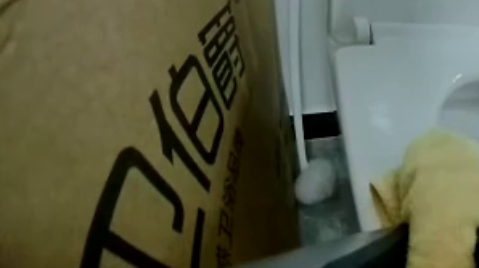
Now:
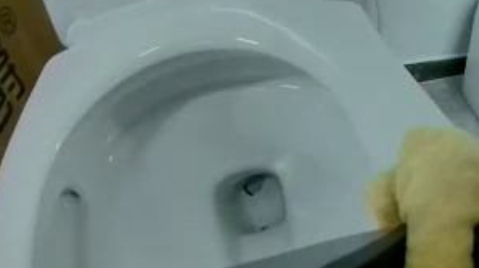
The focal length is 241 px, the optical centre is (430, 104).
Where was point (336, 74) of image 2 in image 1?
out of view
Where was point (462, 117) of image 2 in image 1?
out of view
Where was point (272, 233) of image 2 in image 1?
hidden
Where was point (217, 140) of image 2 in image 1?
hidden
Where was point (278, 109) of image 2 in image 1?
out of view
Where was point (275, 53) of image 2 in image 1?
out of view
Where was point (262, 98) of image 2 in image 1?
out of view
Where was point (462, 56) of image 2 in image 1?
out of view
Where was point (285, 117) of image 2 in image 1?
out of view
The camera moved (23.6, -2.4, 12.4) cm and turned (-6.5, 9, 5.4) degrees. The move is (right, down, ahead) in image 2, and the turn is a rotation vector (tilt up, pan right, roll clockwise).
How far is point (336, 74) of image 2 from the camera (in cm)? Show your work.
Match in image 1: out of view, so can't triangulate
Estimated depth ≈ 18.2 cm
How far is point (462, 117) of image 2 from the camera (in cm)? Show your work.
Match in image 1: out of view, so can't triangulate
Estimated depth ≈ 83.2 cm
